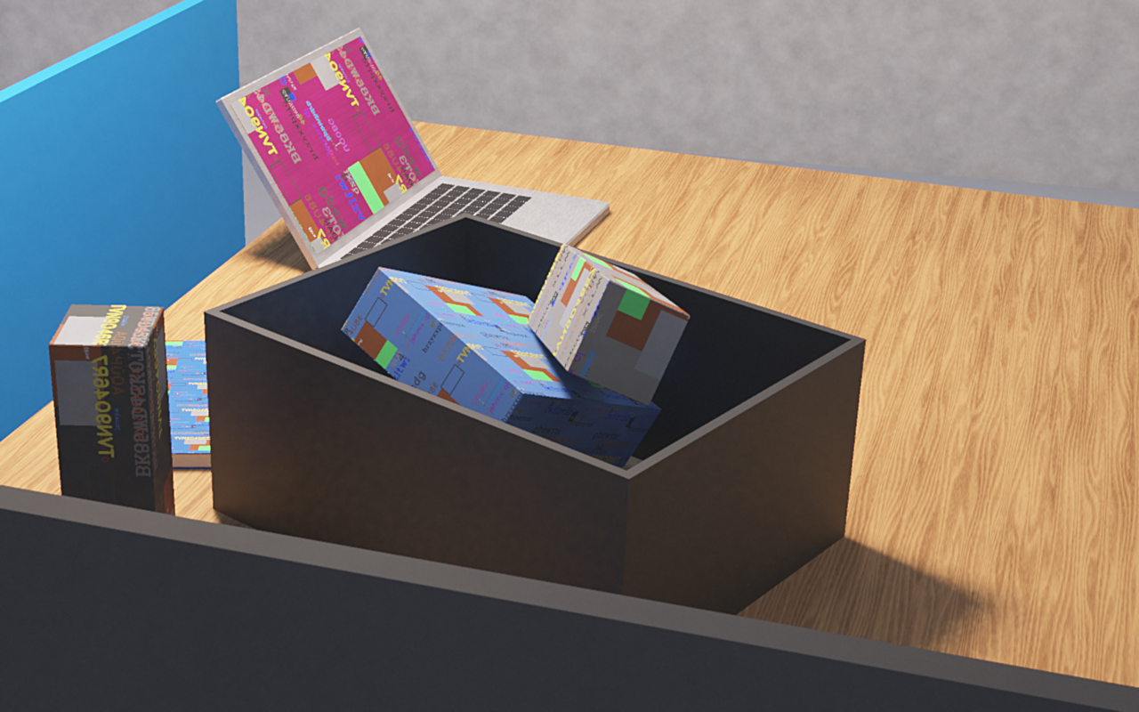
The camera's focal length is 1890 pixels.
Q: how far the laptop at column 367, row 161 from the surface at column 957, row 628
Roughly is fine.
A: The direct distance between the laptop at column 367, row 161 and the surface at column 957, row 628 works out to 1.0 m.
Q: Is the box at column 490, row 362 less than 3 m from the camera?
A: yes
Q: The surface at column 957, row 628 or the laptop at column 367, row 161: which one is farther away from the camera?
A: Between the surface at column 957, row 628 and the laptop at column 367, row 161, the greater distance from the camera belongs to the laptop at column 367, row 161.
